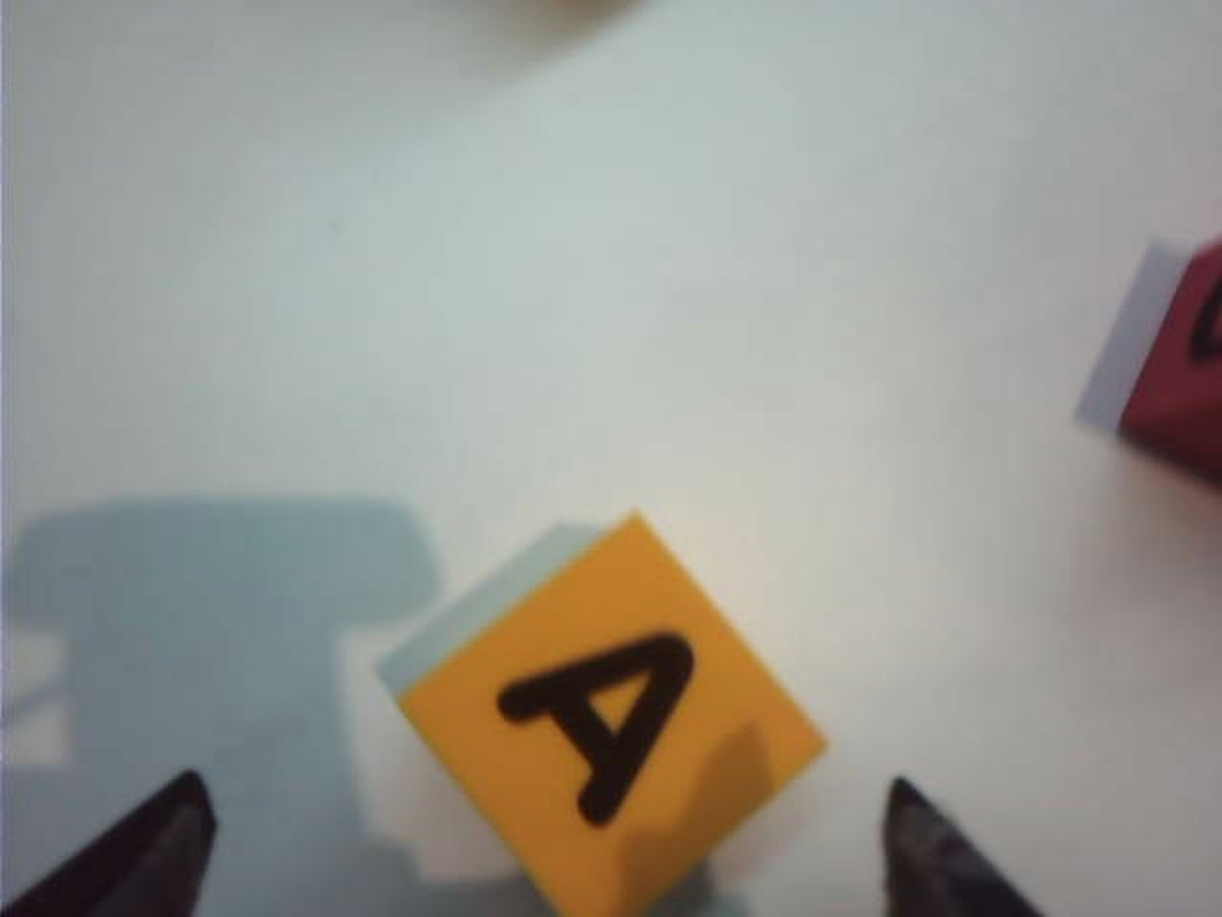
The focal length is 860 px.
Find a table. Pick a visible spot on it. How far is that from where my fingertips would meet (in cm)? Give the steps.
Where the fingertips would meet: at (542, 808), depth ≈ 9.5 cm
Table: at (764, 287), depth ≈ 20.4 cm
Ahead = object depth − fingertip depth = 20.4 − 9.5 = 10.9 cm
Right of the fingertips ≈ 4.2 cm
Down from the fingertips ≈ -7.9 cm
Total distance = √(ahead² + right² + down²) = √(10.9² + 4.2² + (-7.9)²) = 14.1 cm
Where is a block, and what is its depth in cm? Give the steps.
Position in the image: (608, 742)
Edges: (517, 600), (709, 848)
Span in the image = √((709 − 517)² + (848 − 600)²) = 314 px
True span ≈ 4.9 cm
Depth = focal length × true span / span in the image = 860 × 4.9 / 314 = 13.4 cm
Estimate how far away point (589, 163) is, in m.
0.206
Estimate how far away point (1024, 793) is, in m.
0.190
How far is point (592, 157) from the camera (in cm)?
20.7
